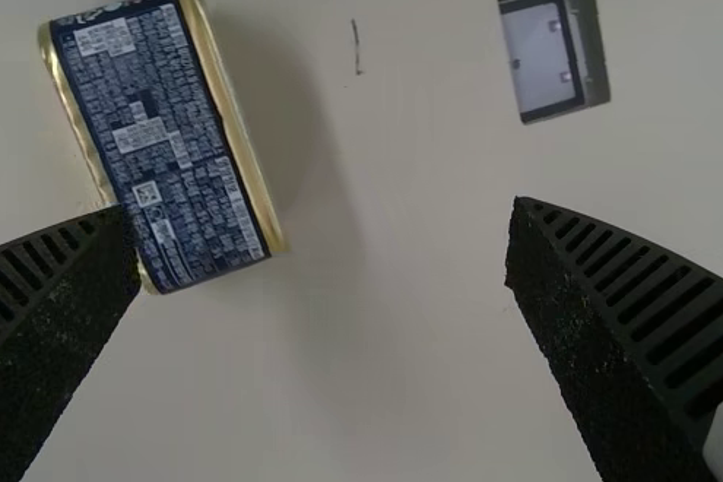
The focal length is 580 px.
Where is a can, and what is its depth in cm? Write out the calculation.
Location: (159, 138)
Endpoints: (114, 3), (209, 279)
Span in the image = √((209 - 114)² + (279 - 3)²) = 292 px
True span ≈ 9.1 cm
Distance from the camera = focal length · true span / span in the image = 580 · 9.1 / 292 = 18.1 cm
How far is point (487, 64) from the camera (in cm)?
26.2
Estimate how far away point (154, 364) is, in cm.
24.8
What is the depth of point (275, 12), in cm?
23.5
